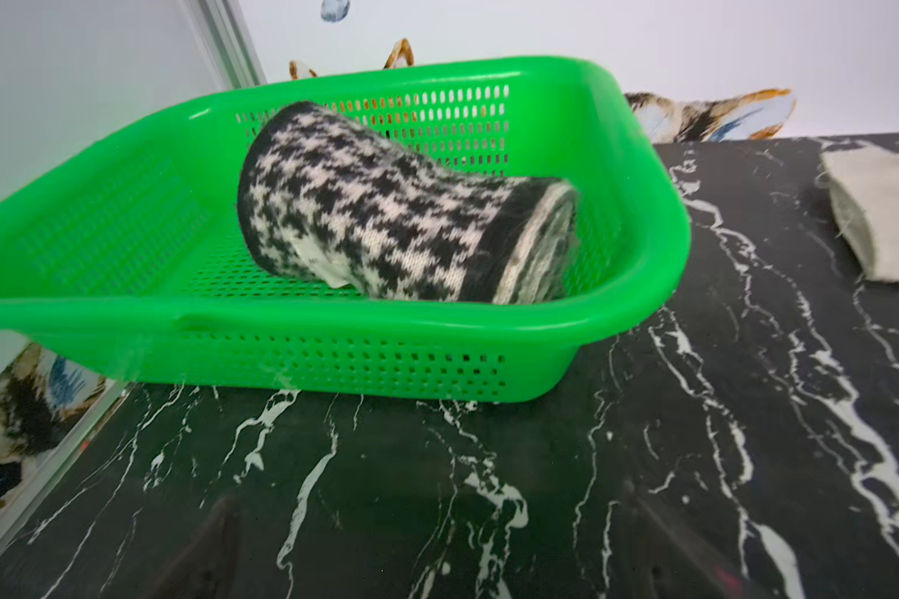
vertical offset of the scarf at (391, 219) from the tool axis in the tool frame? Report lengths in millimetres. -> up 32 mm
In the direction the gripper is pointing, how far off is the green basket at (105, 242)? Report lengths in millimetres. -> 199 mm
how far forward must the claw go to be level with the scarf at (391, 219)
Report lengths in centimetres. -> 12.3 cm
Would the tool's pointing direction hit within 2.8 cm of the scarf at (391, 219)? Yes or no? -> no
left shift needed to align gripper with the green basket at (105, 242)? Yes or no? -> yes
